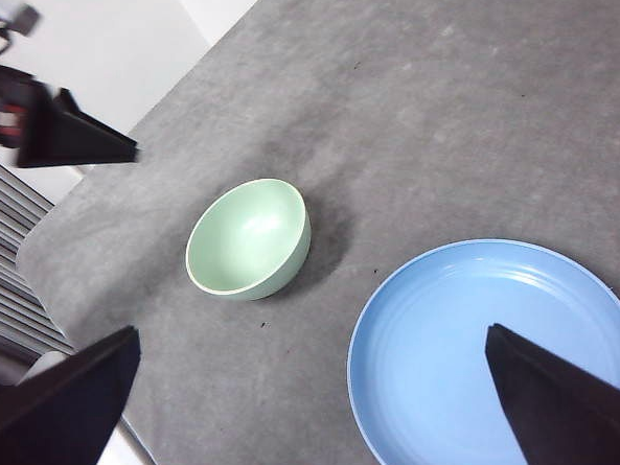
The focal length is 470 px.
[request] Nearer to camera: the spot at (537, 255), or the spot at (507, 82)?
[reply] spot at (537, 255)
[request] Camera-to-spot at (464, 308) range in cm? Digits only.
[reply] 37.8
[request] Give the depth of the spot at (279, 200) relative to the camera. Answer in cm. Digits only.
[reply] 50.8
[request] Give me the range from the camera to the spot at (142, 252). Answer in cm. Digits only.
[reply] 60.0
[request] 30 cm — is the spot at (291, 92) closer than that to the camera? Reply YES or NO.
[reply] NO
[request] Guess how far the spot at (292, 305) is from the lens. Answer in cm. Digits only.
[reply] 45.9
